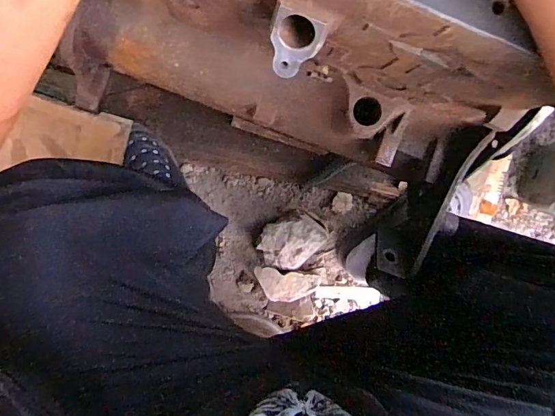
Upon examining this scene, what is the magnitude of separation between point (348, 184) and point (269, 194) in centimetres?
14.0

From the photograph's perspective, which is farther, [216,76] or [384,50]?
[216,76]

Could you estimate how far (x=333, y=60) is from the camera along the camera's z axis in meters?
0.40

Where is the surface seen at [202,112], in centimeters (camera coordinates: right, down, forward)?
(-12.3, -15.8, 68.8)

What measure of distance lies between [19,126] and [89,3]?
0.24 meters

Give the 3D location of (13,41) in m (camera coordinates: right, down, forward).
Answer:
(-0.130, -0.082, 0.207)

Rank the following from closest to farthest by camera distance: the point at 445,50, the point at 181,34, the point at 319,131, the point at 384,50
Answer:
1. the point at 445,50
2. the point at 384,50
3. the point at 181,34
4. the point at 319,131

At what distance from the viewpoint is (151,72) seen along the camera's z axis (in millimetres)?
518

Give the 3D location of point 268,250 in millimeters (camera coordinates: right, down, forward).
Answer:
(-16, 75, 733)

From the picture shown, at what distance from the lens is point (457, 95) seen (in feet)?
1.23

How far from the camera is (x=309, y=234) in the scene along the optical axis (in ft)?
2.41

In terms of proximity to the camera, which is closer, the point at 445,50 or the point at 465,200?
the point at 445,50

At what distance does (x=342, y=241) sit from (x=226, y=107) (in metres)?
0.35

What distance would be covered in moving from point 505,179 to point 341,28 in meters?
0.57

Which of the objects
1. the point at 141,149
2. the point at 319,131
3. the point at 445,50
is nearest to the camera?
the point at 445,50

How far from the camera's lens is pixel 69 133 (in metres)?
0.60

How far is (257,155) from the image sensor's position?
2.340 feet

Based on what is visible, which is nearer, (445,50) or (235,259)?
(445,50)

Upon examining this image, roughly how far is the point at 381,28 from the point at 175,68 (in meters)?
0.29

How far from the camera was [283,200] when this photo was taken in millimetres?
751

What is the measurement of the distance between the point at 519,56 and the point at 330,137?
30.0 cm

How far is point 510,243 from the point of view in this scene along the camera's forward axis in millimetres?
446

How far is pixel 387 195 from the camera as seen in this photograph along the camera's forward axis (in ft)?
2.45
